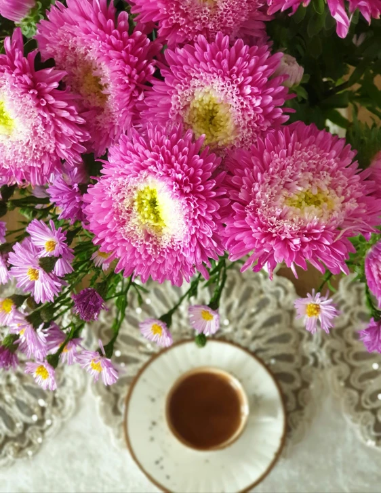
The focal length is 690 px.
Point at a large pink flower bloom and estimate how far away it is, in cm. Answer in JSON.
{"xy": [158, 206], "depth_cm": 37.7}
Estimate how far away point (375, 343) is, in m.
0.425
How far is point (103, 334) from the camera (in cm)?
61.9
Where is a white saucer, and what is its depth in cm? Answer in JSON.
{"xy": [193, 462], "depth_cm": 60.2}
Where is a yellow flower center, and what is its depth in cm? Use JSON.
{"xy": [211, 119], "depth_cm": 38.4}
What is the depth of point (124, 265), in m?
0.383
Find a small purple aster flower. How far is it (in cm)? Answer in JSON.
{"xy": [32, 273], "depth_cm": 40.7}
